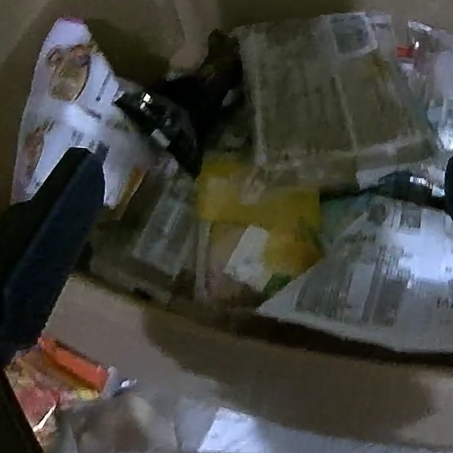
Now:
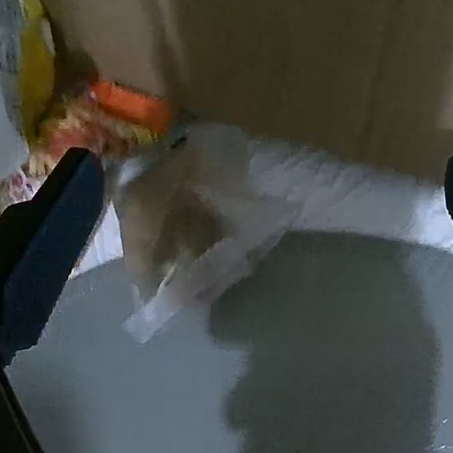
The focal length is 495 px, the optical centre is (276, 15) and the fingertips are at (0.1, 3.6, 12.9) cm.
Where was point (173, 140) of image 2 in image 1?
[113, 391]
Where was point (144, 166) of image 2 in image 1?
[91, 408]
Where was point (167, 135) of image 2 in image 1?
[107, 388]
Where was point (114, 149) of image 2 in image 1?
[65, 403]
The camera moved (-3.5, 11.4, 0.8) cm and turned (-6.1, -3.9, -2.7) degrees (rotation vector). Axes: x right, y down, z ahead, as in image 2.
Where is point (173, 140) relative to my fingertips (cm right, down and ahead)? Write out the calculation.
Same point in image 1: (113, 391)
Lens distortion: too large to triangulate
Estimated depth ≈ 21.1 cm
Right of the camera ≈ -4.6 cm
Down from the camera ≈ 5.5 cm
Offset = (right, down, depth) - fingertips = (-4.6, 5.5, 21.1) - (0.1, 3.6, 12.9) = (-4.7, 1.9, 8.2) cm
Would closing now pinch that exact spot? no
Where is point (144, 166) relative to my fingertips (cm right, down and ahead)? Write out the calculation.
Same point in image 1: (91, 408)
Lens distortion: too large to triangulate
Estimated depth ≈ 19.9 cm
Right of the camera ≈ -5.6 cm
Down from the camera ≈ 6.4 cm
Offset = (right, down, depth) - fingertips = (-5.6, 6.4, 19.9) - (0.1, 3.6, 12.9) = (-5.7, 2.8, 7.0) cm
Would closing now pinch that exact spot? no
